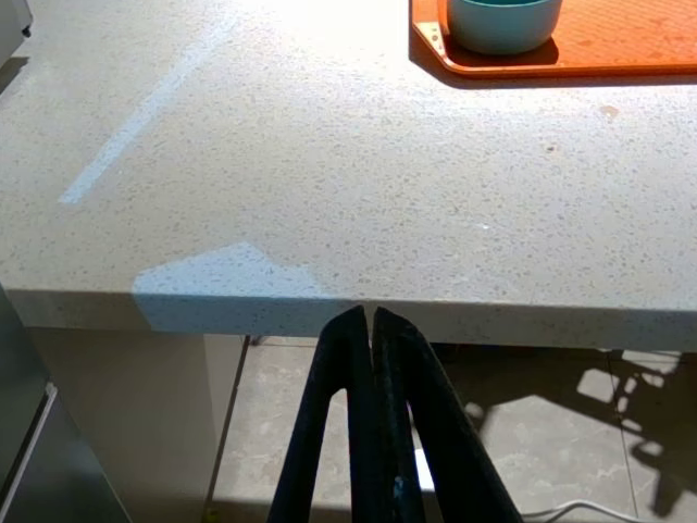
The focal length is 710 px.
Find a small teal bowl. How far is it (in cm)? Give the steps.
Pixel: (503, 11)
Edges: (448, 7), (559, 7)
Apparent size = 559 − 448 = 111 px
Actual size ≈ 9.8 cm
Distance = focal length × actual size ÷ apparent size = 710 × 9.8 ÷ 111 = 62.7 cm
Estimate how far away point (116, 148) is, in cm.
60.5
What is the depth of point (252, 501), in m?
1.255
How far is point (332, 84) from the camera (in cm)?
65.5
